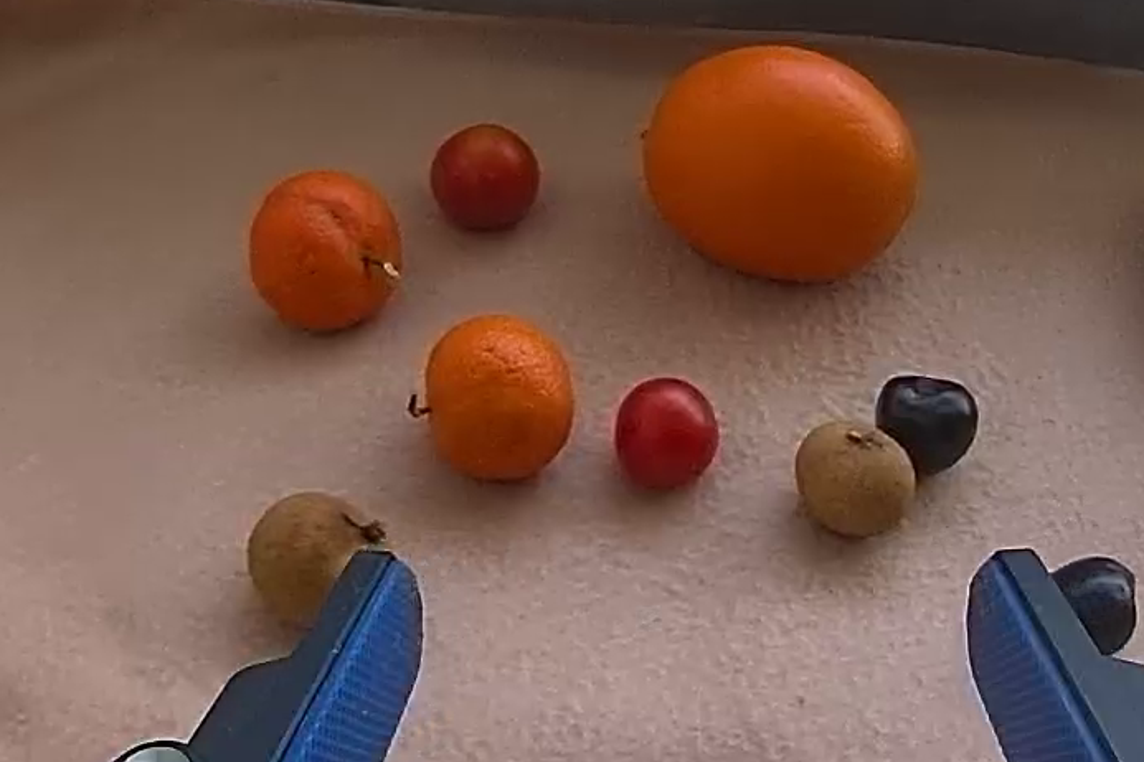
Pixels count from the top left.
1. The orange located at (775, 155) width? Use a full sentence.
The orange located at (775, 155) is roughly 2.9 in across.
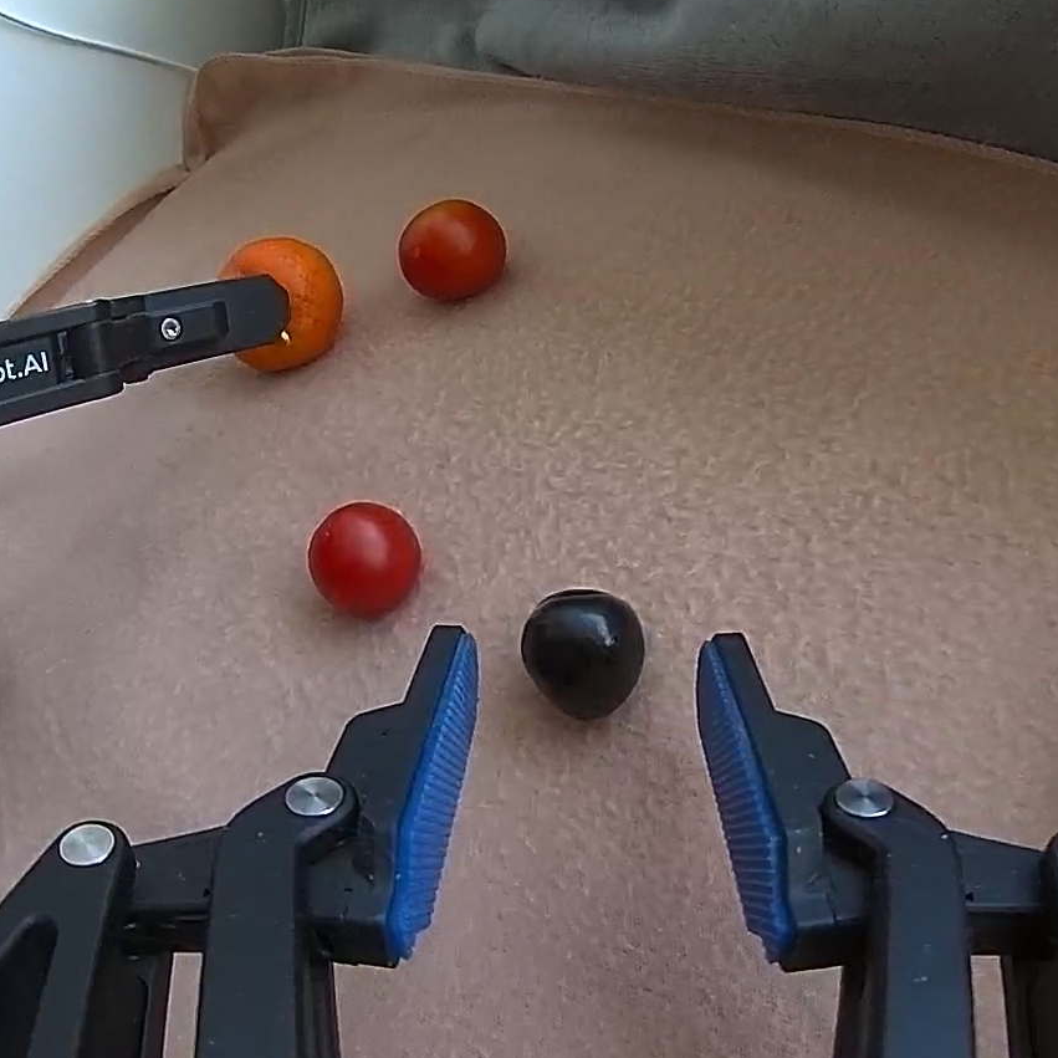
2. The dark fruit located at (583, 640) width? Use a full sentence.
The dark fruit located at (583, 640) is roughly 0.8 in across.
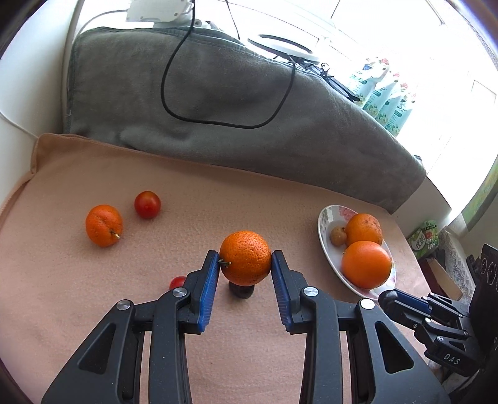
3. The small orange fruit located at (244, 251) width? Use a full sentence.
The small orange fruit located at (244, 251) is roughly 1.2 in across.
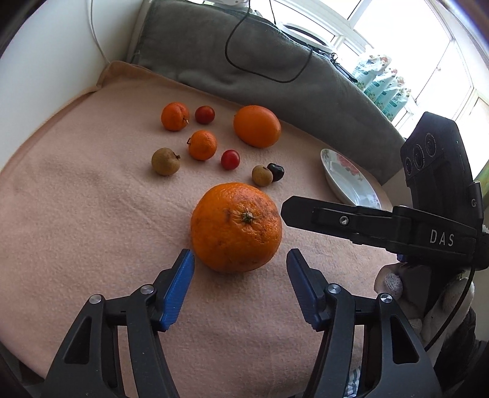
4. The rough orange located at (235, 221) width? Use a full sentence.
The rough orange located at (235, 221) is roughly 2.6 in across.
